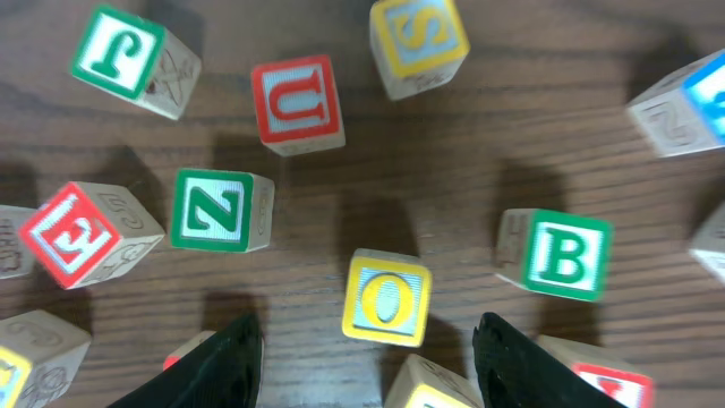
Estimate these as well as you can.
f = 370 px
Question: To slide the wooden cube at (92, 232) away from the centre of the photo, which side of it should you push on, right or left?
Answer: Right

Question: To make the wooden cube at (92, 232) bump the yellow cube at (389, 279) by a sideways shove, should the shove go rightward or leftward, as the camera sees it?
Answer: Rightward

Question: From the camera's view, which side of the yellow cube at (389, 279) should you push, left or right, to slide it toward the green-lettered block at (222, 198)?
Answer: Right

